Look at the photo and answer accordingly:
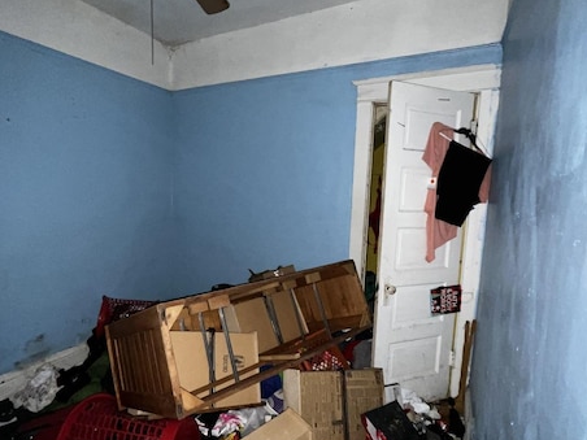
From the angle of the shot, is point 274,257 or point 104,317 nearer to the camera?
point 104,317

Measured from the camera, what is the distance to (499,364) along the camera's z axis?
1536 millimetres

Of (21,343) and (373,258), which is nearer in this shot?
(21,343)

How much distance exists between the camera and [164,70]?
3.63m

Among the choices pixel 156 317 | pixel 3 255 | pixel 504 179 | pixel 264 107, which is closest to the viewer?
pixel 156 317

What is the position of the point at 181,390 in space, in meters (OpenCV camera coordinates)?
(-0.53, 0.79, 1.56)

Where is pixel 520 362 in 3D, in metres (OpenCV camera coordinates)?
(0.73, 0.47, 1.18)

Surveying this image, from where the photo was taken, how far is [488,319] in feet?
6.45

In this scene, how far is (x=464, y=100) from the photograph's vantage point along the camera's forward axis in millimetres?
2481

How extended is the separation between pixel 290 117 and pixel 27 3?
213cm

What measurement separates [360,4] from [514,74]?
1.49 metres

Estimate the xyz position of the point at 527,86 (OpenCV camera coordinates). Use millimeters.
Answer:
(928, -533, 1468)

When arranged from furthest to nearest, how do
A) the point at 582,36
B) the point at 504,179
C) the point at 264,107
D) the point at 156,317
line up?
the point at 264,107 > the point at 504,179 > the point at 156,317 > the point at 582,36

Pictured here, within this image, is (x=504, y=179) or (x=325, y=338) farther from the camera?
(x=325, y=338)

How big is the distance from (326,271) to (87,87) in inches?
99.1

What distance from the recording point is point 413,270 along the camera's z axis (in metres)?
2.45

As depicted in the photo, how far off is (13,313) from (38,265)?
38 cm

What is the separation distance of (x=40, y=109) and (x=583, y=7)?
312 cm

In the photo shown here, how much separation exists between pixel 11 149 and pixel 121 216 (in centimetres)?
107

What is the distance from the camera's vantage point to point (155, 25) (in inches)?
125

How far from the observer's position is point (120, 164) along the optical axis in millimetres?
3210

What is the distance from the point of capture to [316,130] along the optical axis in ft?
10.0

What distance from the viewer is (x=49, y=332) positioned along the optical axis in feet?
8.93
